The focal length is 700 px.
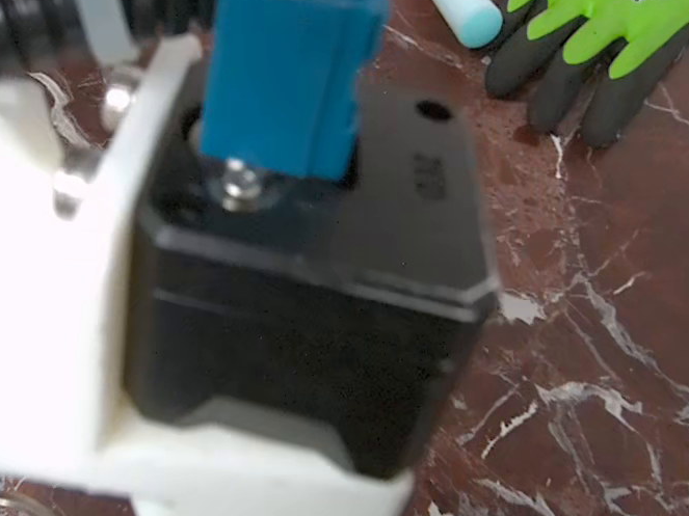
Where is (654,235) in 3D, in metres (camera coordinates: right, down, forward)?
(0.146, -0.014, 0.385)

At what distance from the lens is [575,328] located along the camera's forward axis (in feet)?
1.170

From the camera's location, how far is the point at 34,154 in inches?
2.49

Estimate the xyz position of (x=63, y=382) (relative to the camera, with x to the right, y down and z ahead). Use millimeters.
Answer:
(-26, 11, 63)

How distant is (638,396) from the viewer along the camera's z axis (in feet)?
1.134

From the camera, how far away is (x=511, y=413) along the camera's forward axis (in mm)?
334

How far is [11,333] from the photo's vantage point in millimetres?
64

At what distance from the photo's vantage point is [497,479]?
12.61 inches

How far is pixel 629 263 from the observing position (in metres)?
0.376

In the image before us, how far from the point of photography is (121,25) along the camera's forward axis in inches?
2.17

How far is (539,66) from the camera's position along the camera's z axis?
1.368 ft

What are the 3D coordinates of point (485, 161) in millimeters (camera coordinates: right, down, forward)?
(71, -50, 394)
